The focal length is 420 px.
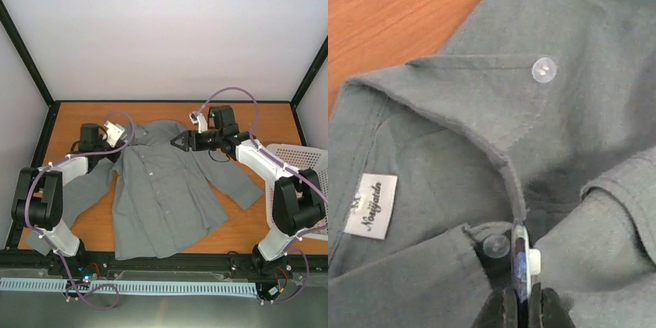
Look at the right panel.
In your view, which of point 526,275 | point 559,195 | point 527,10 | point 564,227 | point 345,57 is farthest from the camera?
point 345,57

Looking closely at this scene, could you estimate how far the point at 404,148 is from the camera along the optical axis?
0.231 m

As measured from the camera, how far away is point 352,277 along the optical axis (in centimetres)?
17.9

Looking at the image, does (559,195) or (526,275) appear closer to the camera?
(526,275)

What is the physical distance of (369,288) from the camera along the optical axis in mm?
177

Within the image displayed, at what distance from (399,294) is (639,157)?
11.4 cm

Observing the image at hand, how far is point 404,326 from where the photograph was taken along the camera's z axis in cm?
17.4

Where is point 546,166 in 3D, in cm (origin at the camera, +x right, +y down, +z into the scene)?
(2.8, 0.1, 21.7)

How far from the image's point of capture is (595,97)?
229mm

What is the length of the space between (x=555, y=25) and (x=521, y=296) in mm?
192

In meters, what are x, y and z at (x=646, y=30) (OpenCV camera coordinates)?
(0.094, -0.081, 0.250)

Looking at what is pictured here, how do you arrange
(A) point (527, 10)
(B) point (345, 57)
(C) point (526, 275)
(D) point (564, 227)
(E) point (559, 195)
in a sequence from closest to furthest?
(C) point (526, 275)
(D) point (564, 227)
(E) point (559, 195)
(A) point (527, 10)
(B) point (345, 57)

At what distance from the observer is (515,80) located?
0.200 metres

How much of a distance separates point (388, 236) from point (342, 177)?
1.73 inches

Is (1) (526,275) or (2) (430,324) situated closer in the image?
(1) (526,275)

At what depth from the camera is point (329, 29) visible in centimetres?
29.4

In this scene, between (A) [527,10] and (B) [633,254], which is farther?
(A) [527,10]

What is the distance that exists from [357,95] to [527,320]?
0.623 feet

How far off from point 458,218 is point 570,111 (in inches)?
3.30

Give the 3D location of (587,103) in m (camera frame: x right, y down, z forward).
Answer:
(0.053, -0.033, 0.229)

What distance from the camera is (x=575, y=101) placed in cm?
23.2

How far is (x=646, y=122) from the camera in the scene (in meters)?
0.197

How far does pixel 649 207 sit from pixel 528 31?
5.08 inches
